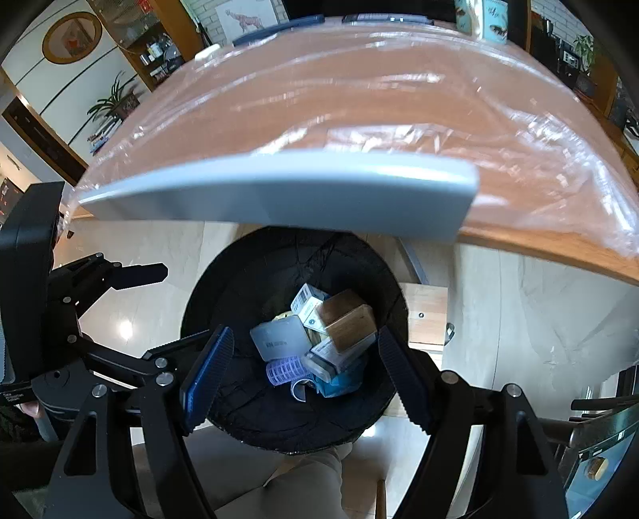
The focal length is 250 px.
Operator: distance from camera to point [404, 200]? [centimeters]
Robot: about 7.8 centimeters
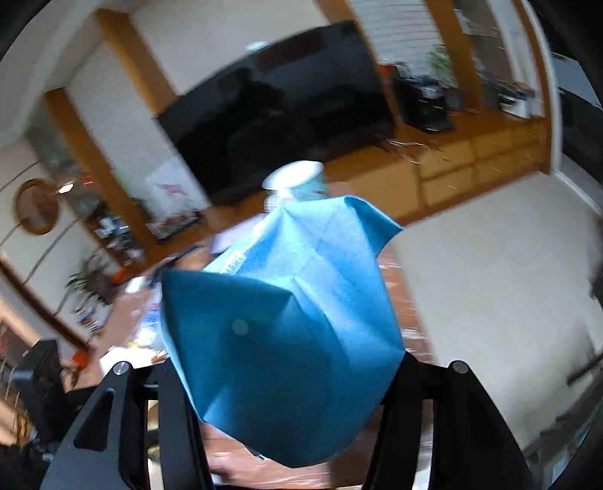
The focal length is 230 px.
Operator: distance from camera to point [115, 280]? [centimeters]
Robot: about 170.0 centimeters
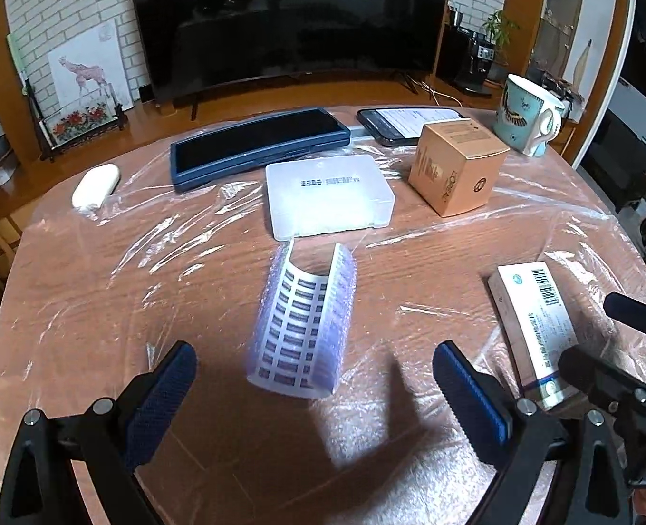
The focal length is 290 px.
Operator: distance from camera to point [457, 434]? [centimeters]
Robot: about 12.1 centimeters
